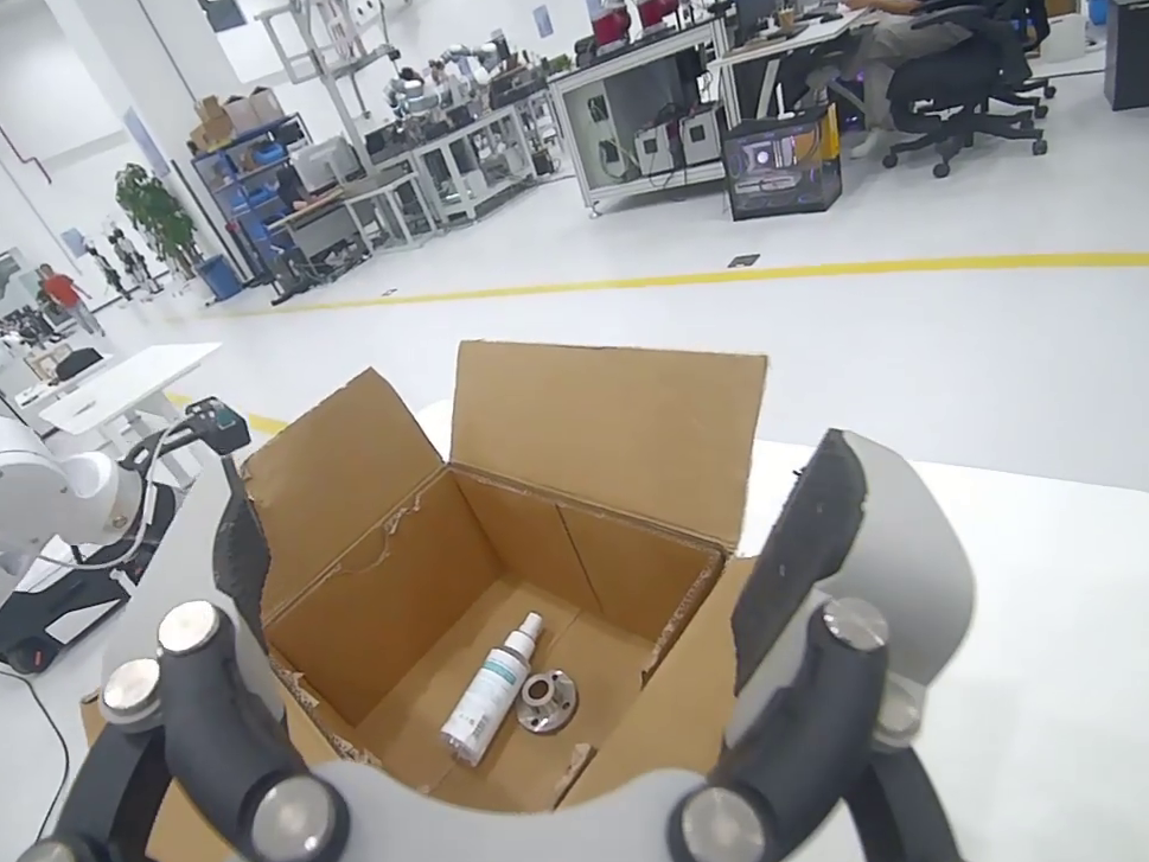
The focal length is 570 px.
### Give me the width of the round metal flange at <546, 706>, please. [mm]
Approximately 50 millimeters

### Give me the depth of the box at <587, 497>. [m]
Approximately 0.437 meters

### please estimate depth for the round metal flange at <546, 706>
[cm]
Approximately 47.2 centimeters

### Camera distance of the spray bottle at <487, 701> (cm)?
Approximately 47.6 centimeters

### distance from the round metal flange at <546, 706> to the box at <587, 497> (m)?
Approximately 0.183 meters

